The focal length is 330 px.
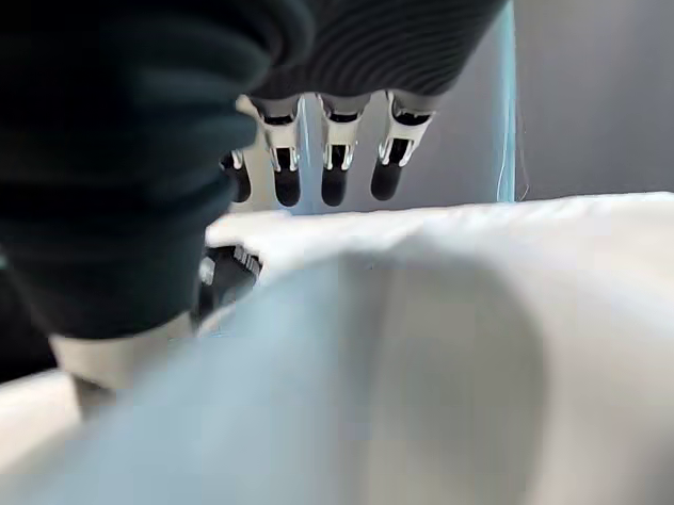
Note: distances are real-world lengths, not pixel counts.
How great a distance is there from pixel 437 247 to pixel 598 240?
0.086 m

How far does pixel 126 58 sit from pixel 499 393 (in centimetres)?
13.5

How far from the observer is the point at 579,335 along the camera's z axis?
13.0 cm

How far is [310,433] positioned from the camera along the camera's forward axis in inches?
4.07

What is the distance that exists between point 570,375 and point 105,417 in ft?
0.488

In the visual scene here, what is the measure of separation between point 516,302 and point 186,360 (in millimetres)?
136

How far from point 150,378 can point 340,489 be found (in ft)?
0.214

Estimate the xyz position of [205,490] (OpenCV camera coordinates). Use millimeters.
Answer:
(-35, 64, 86)

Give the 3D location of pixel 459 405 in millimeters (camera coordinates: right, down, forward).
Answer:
(43, 54, 115)

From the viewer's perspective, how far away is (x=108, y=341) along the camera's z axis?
8.2cm

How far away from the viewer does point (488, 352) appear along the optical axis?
131 millimetres

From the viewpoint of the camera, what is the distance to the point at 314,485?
0.300 feet

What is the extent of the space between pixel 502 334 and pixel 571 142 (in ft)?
2.732

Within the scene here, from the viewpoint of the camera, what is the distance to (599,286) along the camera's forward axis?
0.152 metres

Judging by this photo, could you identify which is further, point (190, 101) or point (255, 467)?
point (255, 467)

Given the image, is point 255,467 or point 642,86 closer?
point 255,467

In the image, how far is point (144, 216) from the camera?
0.064 meters

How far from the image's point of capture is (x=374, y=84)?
0.089 metres

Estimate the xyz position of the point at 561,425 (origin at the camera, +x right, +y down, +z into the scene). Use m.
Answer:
(0.072, 0.056, 0.106)

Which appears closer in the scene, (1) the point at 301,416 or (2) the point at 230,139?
(2) the point at 230,139

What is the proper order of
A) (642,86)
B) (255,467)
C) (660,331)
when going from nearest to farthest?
(255,467) → (660,331) → (642,86)

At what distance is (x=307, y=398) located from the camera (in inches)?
4.42

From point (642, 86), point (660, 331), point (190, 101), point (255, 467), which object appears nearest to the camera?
point (190, 101)
